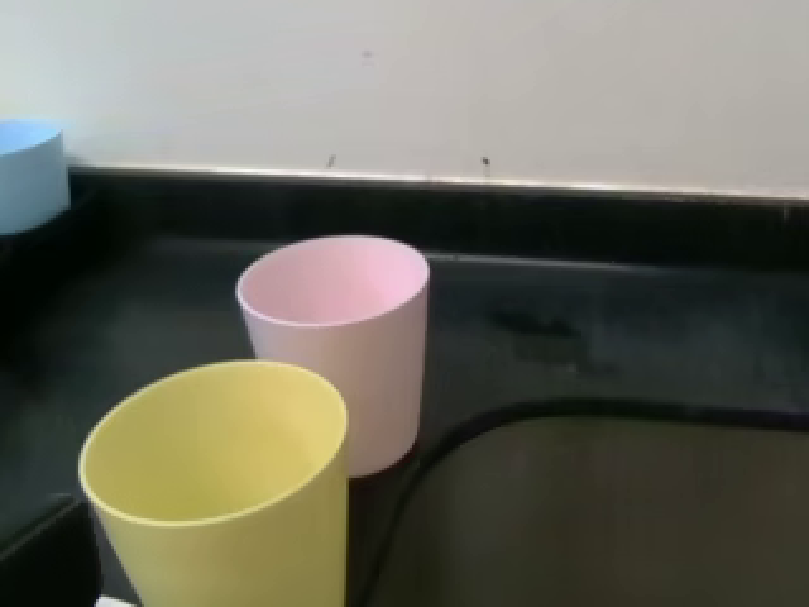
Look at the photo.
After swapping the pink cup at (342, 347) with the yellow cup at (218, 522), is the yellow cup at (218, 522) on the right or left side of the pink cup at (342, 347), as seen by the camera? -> Right.
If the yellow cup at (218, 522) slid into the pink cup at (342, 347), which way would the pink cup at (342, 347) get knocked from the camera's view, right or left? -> Right.
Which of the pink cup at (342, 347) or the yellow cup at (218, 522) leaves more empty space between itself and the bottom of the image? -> The pink cup.
